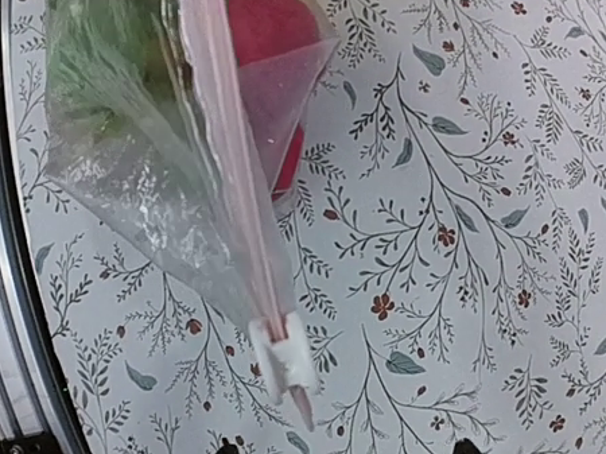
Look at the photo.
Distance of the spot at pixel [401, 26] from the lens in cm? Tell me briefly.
The range from the camera to the spot at pixel [401, 26] is 36.4 centimeters.

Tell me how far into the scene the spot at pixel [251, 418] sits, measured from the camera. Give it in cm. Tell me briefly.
The distance between the lens and the spot at pixel [251, 418] is 32.5 centimeters.

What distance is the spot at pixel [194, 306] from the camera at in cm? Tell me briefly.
Looking through the camera, the spot at pixel [194, 306] is about 32.8 centimeters away.

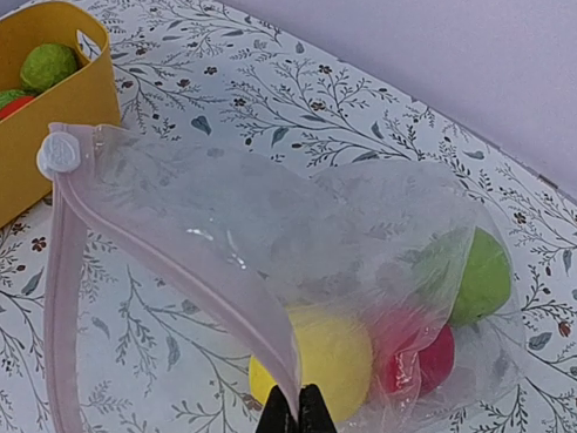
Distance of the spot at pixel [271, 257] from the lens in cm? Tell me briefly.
The range from the camera to the spot at pixel [271, 257] is 33.1 centimeters.

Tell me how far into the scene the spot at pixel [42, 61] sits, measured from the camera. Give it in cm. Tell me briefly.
The distance between the lens and the spot at pixel [42, 61] is 37.1 centimeters.

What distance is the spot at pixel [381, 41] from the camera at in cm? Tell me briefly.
Looking through the camera, the spot at pixel [381, 41] is about 46.4 centimeters away.

